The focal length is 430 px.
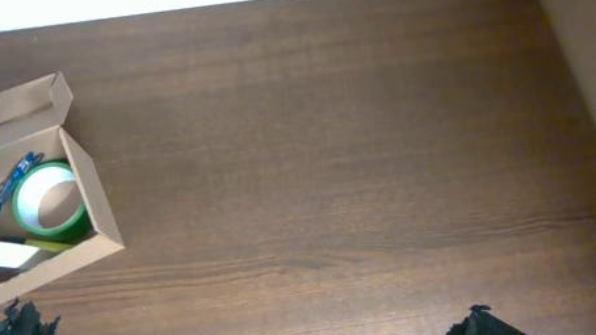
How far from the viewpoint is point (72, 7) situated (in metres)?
0.599

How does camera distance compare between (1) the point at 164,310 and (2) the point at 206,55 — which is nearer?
(1) the point at 164,310

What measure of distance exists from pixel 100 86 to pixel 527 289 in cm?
63.2

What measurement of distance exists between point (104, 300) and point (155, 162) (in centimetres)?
18.7

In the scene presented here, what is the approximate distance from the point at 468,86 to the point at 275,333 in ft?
1.465

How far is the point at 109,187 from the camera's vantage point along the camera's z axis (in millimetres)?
542

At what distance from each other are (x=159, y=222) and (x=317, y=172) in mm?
218

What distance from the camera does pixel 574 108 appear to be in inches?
25.96

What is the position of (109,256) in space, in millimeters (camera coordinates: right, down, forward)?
(-236, 112, 511)

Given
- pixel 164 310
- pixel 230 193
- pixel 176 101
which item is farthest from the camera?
pixel 176 101

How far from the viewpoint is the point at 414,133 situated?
2.028 feet

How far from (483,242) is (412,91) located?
0.756 feet

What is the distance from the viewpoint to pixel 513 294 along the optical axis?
1.814 feet

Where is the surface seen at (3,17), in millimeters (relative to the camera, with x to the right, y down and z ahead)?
(-434, -222, 588)

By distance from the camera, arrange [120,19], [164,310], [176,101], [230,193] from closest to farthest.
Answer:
[164,310]
[230,193]
[176,101]
[120,19]

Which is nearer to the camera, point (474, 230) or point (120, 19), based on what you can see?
point (474, 230)

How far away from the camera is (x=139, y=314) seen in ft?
1.615

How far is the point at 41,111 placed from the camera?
1.817 ft

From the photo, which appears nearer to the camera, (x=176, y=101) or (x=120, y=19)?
(x=176, y=101)

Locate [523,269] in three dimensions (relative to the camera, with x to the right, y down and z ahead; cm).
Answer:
(28.3, 13.0, 56.5)

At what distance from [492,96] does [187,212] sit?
469 mm

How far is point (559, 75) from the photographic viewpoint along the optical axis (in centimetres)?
67.8

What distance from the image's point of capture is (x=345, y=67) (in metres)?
0.645
